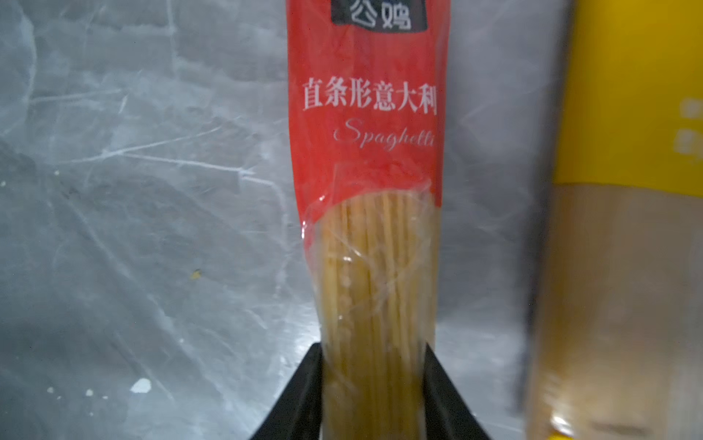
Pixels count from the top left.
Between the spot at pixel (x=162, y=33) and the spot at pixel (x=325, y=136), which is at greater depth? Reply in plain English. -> My answer is the spot at pixel (x=162, y=33).
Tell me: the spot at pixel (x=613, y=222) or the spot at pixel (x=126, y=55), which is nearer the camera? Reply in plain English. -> The spot at pixel (x=613, y=222) is in front.
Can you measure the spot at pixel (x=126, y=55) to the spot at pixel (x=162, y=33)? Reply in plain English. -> My estimate is 2.6 cm.
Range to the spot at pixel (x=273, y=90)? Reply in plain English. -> Close to 14.5 cm.
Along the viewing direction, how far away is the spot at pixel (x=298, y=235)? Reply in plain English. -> Roughly 14.4 cm.
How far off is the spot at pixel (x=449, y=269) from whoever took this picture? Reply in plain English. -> Around 13.7 cm.
